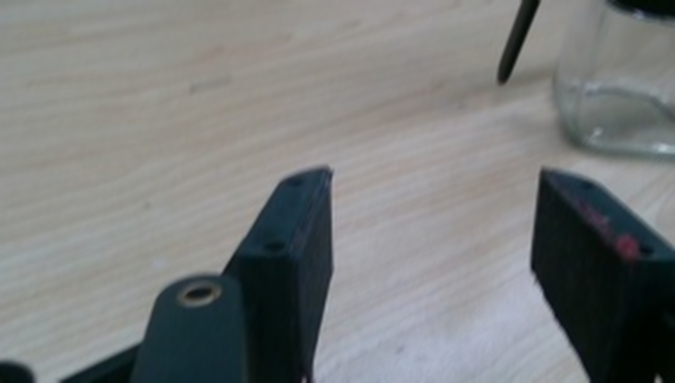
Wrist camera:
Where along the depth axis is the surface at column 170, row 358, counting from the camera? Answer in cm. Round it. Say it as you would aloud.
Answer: six centimetres
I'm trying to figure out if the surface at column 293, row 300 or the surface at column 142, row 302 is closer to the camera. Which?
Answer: the surface at column 293, row 300
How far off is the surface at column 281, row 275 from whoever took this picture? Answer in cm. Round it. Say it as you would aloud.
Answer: eight centimetres
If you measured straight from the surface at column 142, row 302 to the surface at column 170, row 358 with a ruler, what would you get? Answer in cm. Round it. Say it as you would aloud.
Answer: sixteen centimetres
